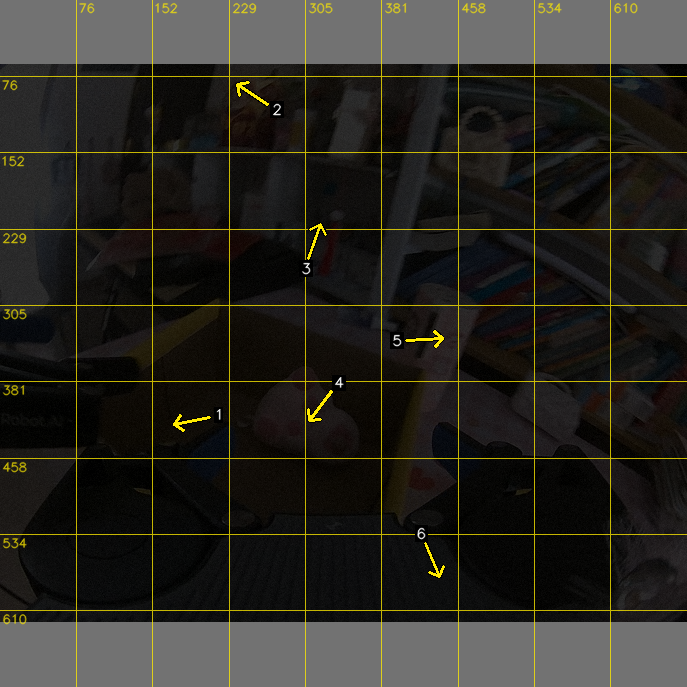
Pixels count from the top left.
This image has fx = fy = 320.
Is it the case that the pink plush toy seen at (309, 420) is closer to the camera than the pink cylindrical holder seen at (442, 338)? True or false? True
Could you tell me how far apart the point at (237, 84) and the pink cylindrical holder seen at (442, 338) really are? About 89.3 cm
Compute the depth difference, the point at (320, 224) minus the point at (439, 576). About 84.3 cm
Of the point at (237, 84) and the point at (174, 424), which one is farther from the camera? The point at (237, 84)
